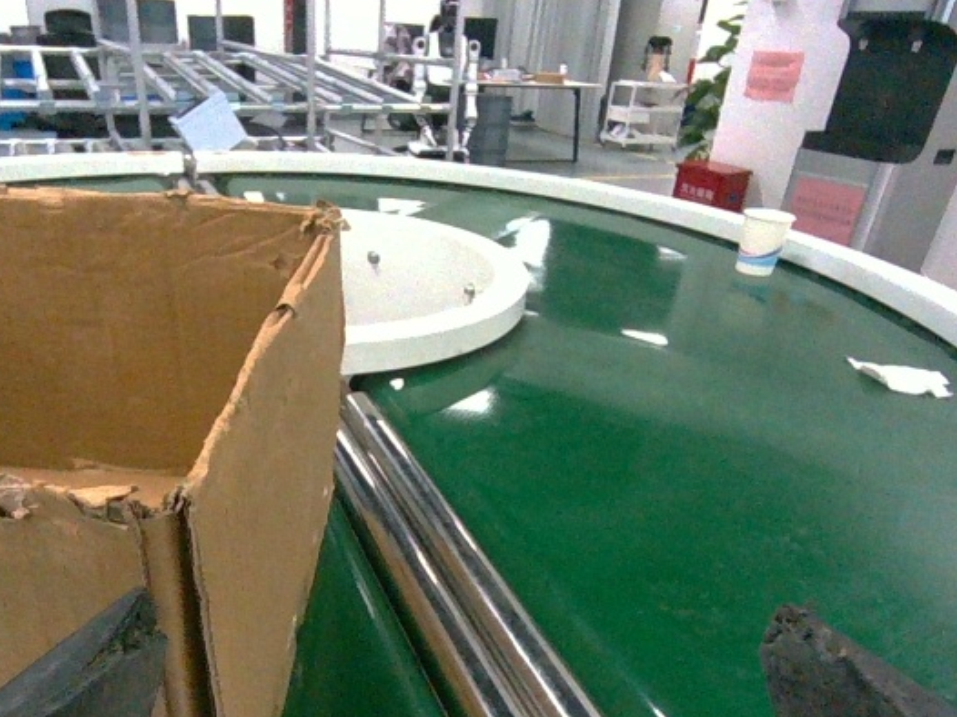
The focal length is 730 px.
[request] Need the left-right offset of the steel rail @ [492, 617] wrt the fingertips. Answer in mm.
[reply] 44mm to the right.
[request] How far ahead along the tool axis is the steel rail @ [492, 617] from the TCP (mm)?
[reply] 246mm.
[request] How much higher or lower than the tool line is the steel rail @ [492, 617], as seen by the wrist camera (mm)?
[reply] 231mm down.
